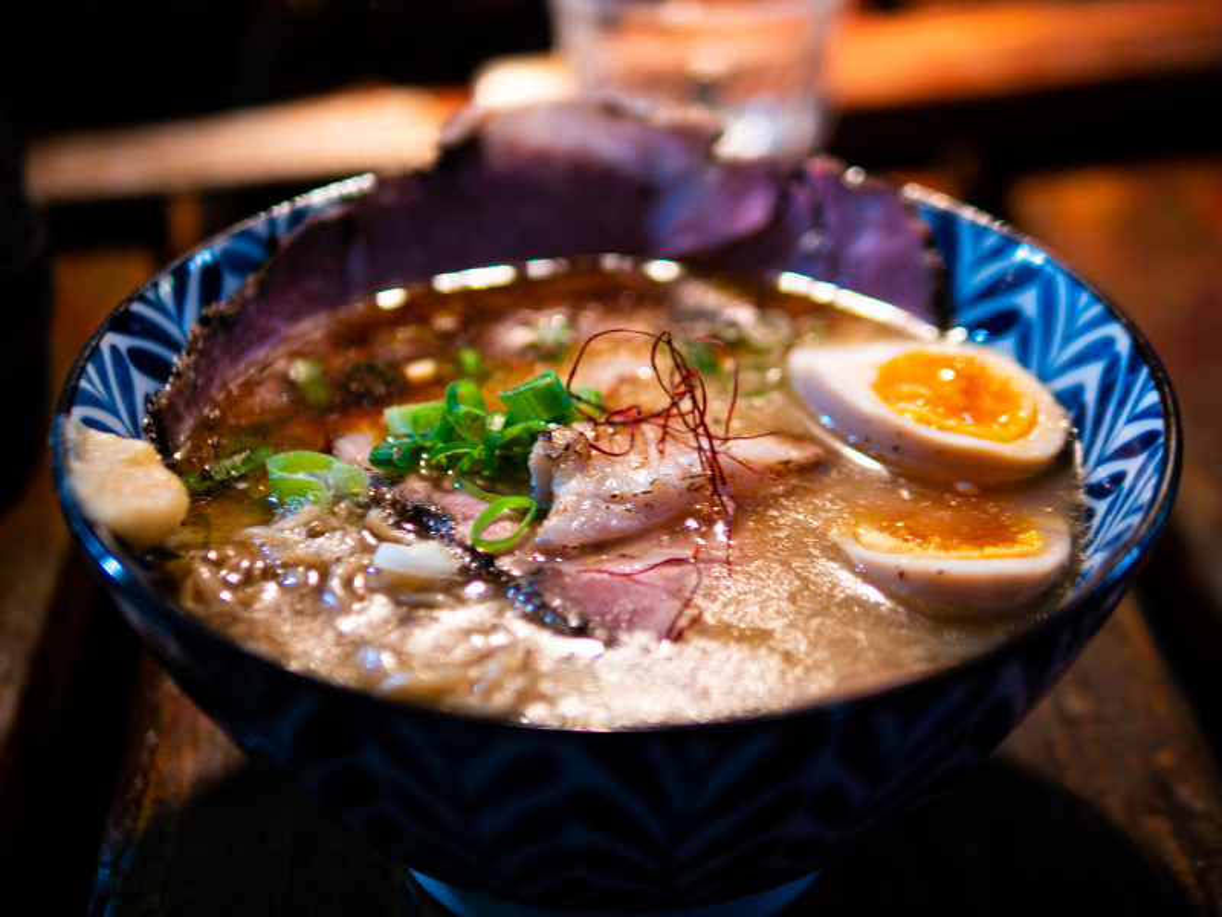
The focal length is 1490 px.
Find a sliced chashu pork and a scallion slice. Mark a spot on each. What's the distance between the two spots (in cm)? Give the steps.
Sliced chashu pork: pixel (643, 479), depth ≈ 29.6 cm
Scallion slice: pixel (313, 477), depth ≈ 30.1 cm
Gap in the image plane ≈ 6.7 cm
Depth gap = 30.1 - 29.6 = 0.5 cm
Total distance = sqrt(gap in the image plane^2 + depth gap^2) = sqrt(6.7^2 + 0.5^2) = 6.7 cm
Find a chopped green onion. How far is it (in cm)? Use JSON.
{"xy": [474, 431], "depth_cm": 30.7}
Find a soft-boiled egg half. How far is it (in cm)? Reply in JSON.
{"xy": [934, 408], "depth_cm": 32.1}
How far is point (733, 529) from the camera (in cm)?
29.4
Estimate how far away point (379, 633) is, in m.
0.264
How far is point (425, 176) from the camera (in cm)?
37.0
